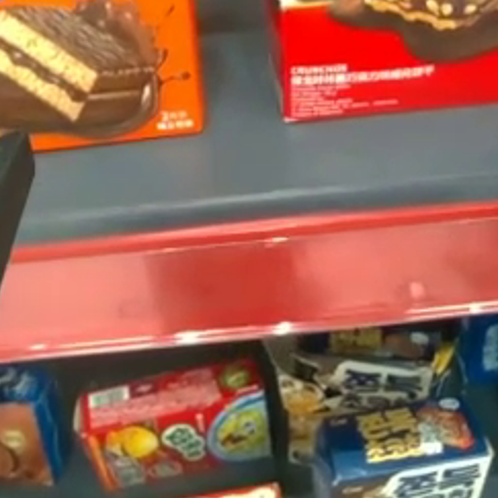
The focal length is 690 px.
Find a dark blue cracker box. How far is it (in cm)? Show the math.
Pixel: (400, 455)
Endpoints: (314, 471), (486, 471)
Size in pixels = 486 - 314 = 172 px
Real size ≈ 10.7 cm
Depth = focal length * real size / size in pixels = 690 * 10.7 / 172 = 42.9 cm
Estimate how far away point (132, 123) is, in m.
0.26
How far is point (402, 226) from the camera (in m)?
0.23
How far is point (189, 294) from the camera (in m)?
0.23
